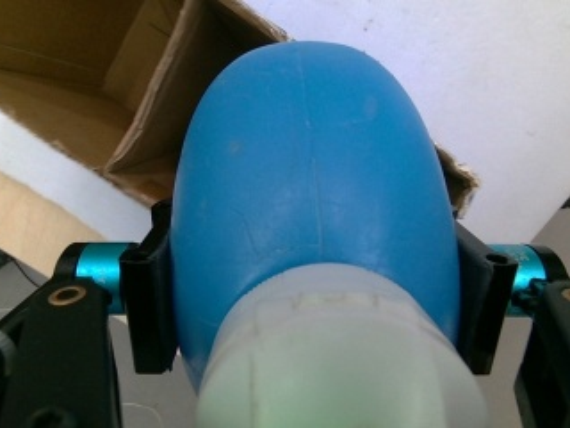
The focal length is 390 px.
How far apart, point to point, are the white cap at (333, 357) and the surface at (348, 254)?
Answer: 2.7 centimeters.
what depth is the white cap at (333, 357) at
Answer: 5.1 centimeters.
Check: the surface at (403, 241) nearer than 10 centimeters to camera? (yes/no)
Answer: Yes.
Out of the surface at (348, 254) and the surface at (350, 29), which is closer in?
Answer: The surface at (348, 254).
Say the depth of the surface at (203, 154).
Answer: 8.6 centimeters.
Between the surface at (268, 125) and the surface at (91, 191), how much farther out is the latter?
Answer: 28.1 centimeters.
